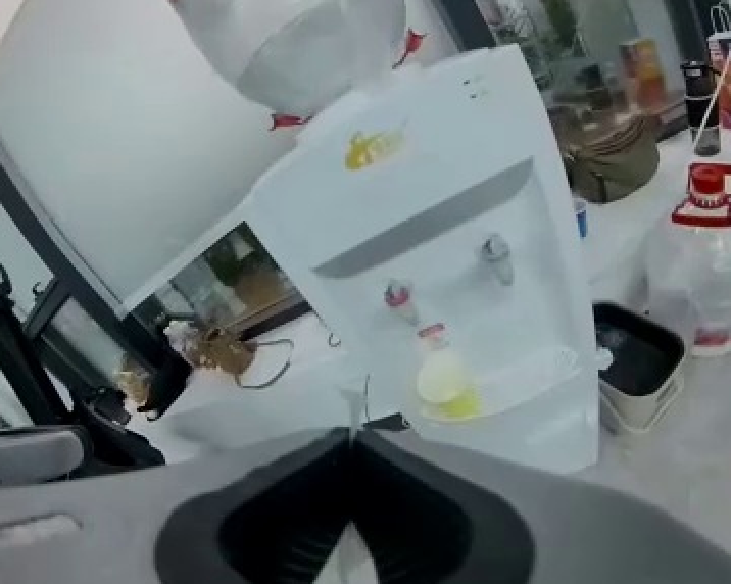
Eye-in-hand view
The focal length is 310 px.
Is pixel x=344, y=74 out past 50 cm from the camera?
no
Which is more close to camera, pixel x=574, y=454 or the yellow cup?
the yellow cup
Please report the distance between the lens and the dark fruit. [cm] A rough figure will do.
not in view
Checking: how far is pixel x=411, y=139 from pixel x=219, y=233 in cm? A rough figure will do.
about 93 cm
